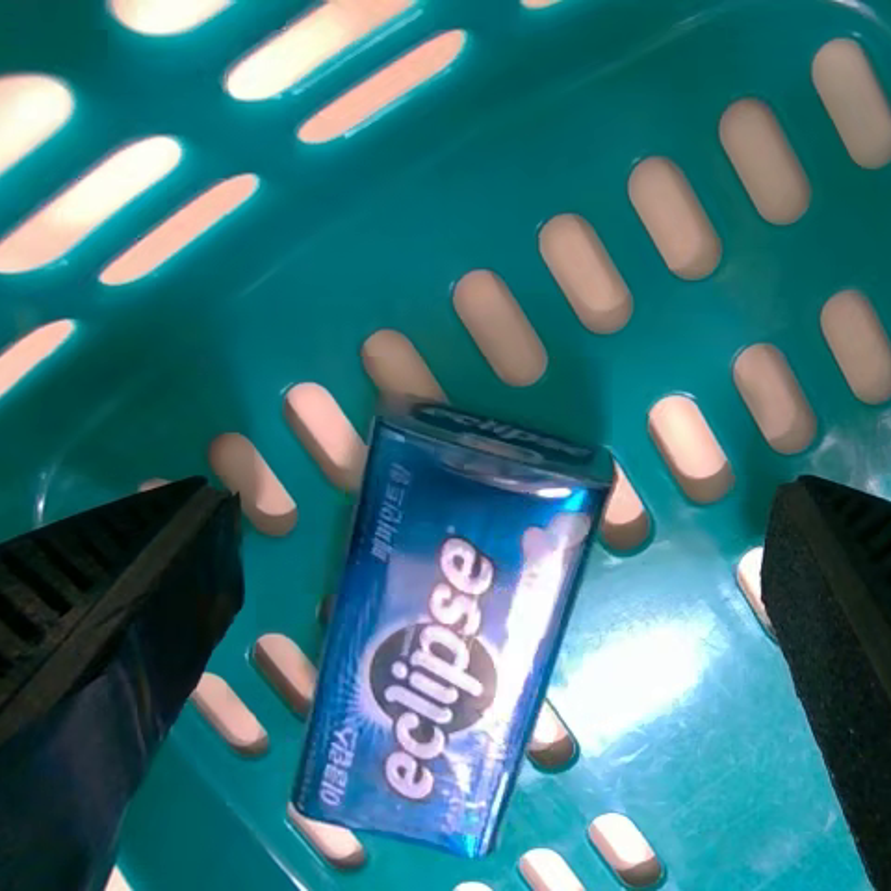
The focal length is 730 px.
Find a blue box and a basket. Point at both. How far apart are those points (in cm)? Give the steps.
Blue box: pixel (411, 687), depth ~ 12.3 cm
Basket: pixel (748, 245), depth ~ 12.9 cm
Gap across the image ~ 9.7 cm
Depth gap = 12.9 - 12.3 = 0.6 cm
Total distance = sqrt(gap across the image**2 + depth gap**2) = sqrt(9.7**2 + 0.6**2) = 9.7 cm
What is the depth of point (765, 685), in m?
0.15
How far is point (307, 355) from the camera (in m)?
0.13
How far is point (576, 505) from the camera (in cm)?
11.4
